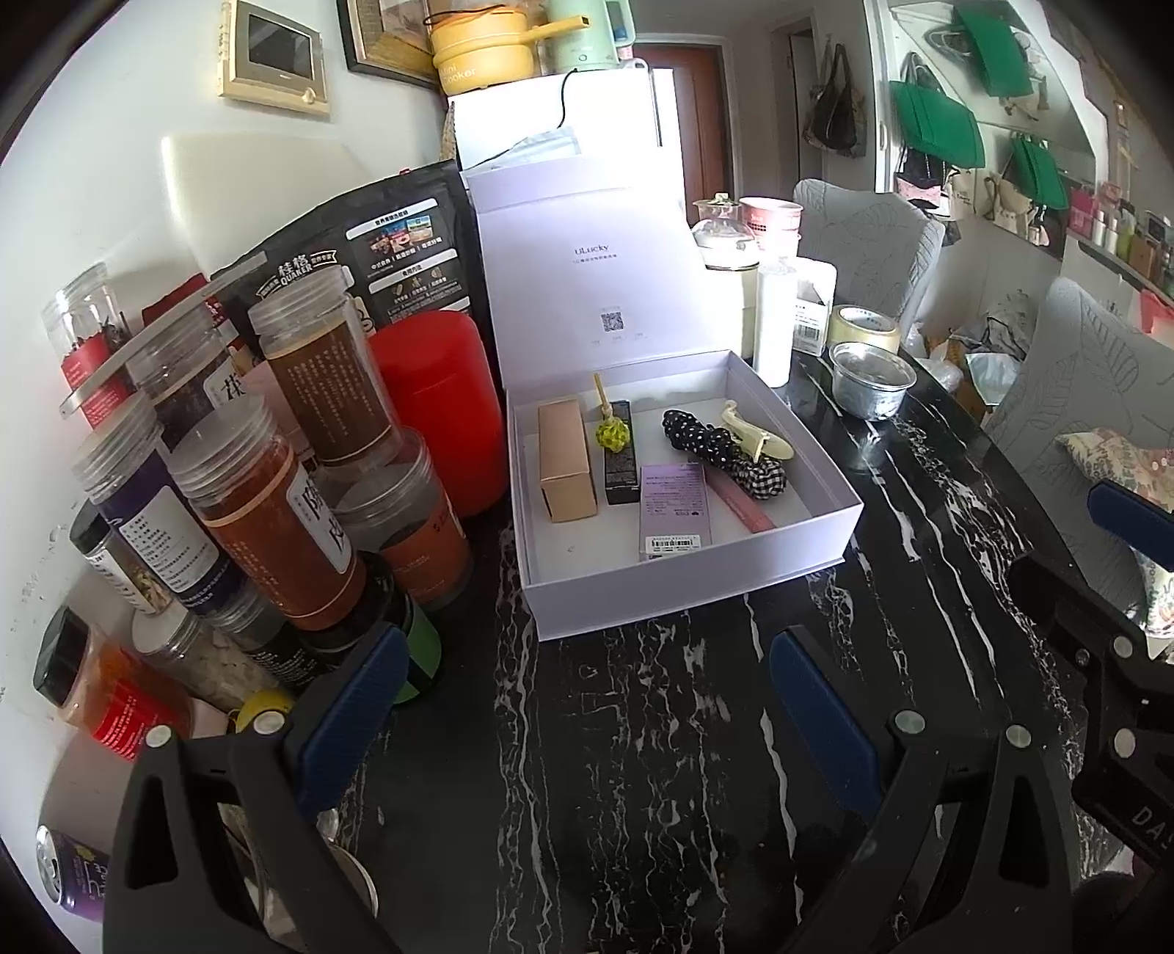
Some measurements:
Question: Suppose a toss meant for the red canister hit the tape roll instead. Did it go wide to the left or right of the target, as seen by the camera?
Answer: Right

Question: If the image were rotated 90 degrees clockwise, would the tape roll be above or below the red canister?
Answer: Below

